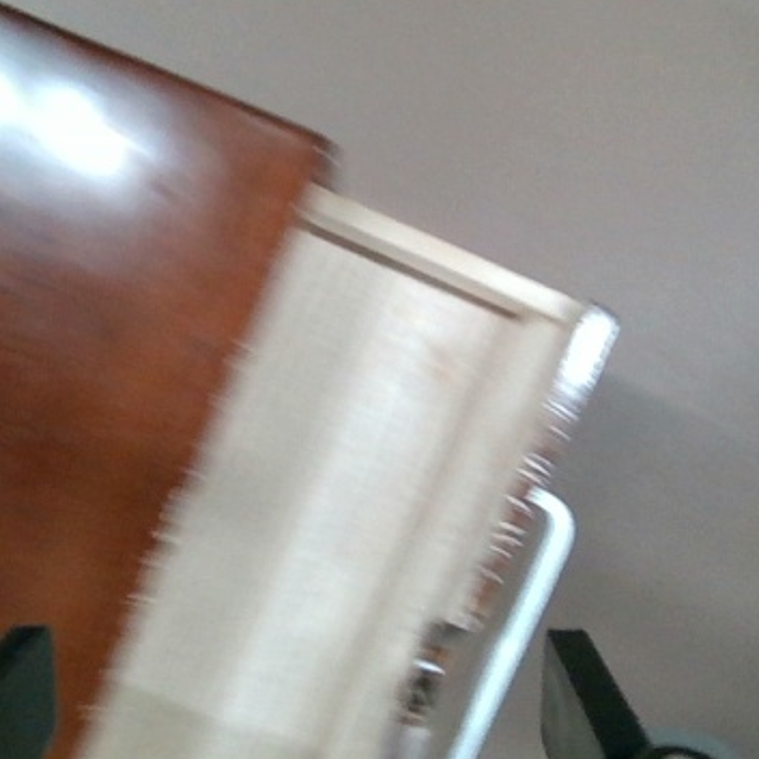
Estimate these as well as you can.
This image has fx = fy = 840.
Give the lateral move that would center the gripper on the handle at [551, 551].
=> 3.9in to the right.
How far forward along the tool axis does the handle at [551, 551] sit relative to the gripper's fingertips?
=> 8.1in.
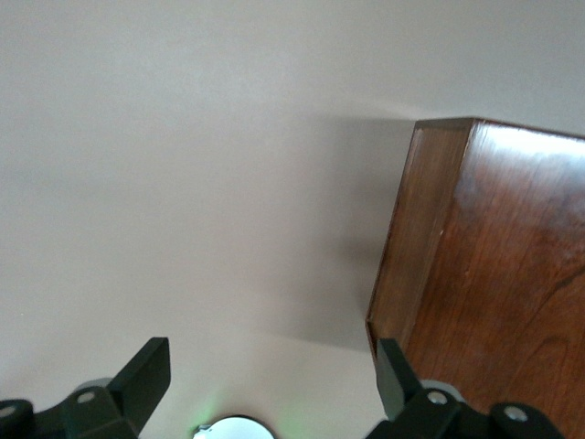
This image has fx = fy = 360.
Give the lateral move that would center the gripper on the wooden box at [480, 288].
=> 8.0in to the right.
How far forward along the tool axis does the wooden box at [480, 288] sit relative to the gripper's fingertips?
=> 8.0in.
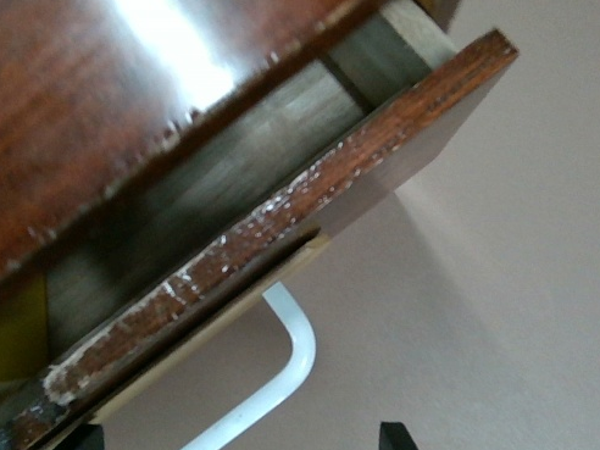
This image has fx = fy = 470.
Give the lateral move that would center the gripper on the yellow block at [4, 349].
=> 2.7in to the left.
